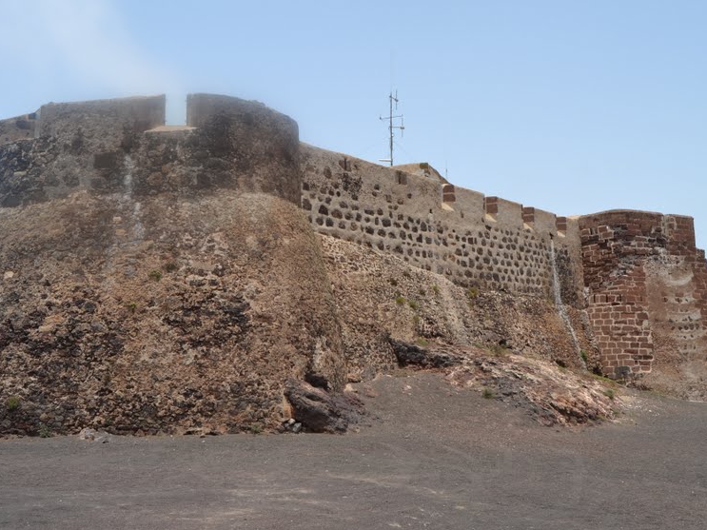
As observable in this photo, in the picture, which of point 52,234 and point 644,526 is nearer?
point 644,526

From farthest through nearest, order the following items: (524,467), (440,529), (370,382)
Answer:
(370,382), (524,467), (440,529)

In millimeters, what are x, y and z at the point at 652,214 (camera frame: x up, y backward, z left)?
(1128, -19639, -6686)

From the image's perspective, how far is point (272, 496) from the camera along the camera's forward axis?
8138mm

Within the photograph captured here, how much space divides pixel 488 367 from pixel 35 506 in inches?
324

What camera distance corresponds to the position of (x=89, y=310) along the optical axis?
36.0 ft

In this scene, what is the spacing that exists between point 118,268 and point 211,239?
1222 mm

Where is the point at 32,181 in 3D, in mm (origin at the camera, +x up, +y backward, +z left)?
(1128, -12004, 4313)

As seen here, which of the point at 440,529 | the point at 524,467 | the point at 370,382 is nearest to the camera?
the point at 440,529

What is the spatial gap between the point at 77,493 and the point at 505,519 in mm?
3874

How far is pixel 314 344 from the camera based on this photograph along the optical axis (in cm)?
1174

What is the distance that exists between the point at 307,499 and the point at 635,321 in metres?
12.7

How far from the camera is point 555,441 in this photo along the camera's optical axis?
12225 mm

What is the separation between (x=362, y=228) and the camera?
49.0 feet

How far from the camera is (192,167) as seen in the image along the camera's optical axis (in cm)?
1188

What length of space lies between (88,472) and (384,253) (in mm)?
7472

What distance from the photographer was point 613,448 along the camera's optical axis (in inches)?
481

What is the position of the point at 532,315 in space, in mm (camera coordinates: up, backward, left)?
(-1036, -18141, -3679)

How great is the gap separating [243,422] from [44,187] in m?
4.25

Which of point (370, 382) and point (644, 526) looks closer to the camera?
point (644, 526)

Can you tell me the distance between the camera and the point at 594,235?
19.9m

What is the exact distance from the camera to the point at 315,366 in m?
11.6

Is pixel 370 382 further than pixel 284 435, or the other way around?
pixel 370 382
